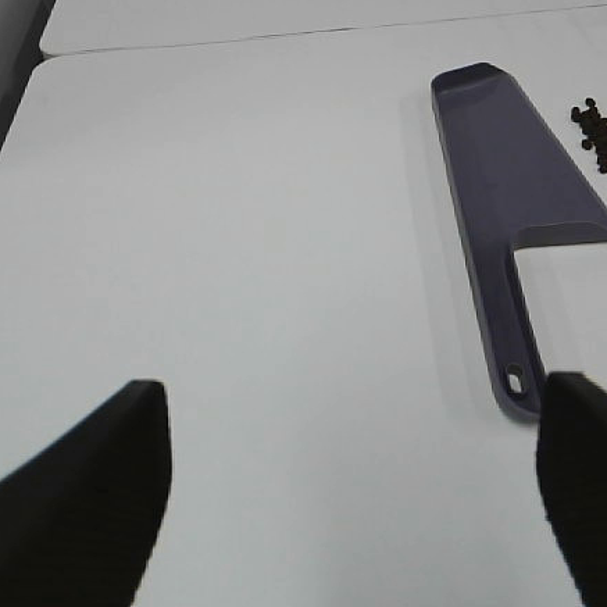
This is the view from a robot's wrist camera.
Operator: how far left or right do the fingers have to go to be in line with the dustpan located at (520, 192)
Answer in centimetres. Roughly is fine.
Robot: 13 right
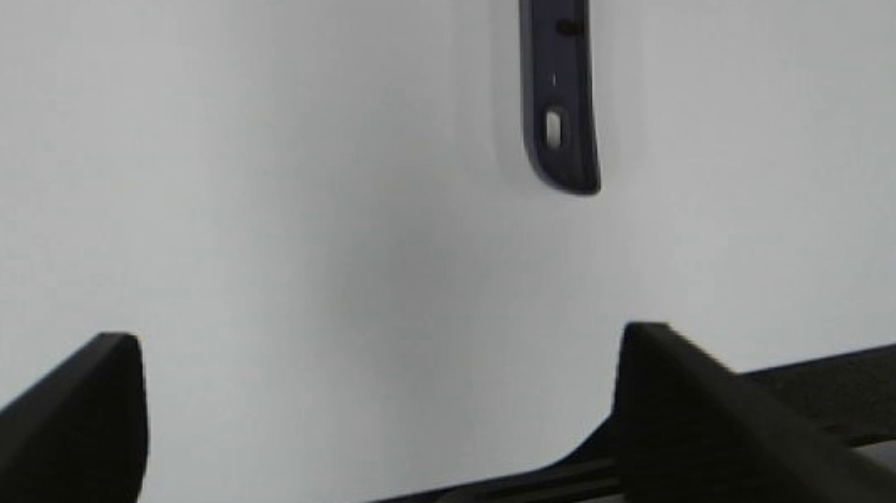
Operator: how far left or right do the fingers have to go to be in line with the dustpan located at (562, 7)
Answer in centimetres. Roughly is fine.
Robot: 9 right
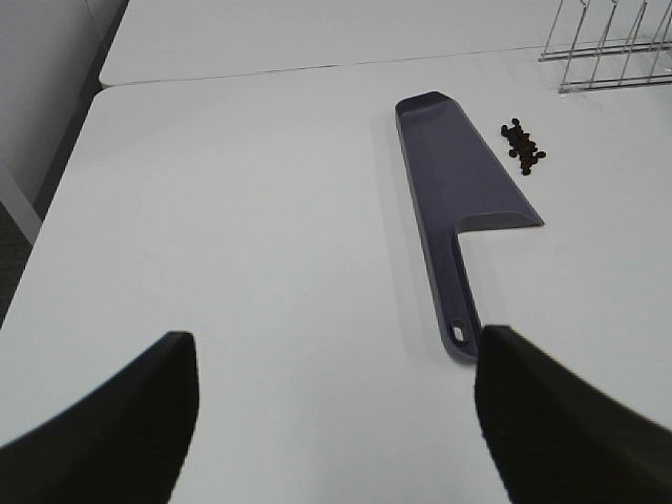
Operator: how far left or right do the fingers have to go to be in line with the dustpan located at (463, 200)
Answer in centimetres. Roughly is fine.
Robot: 13 right
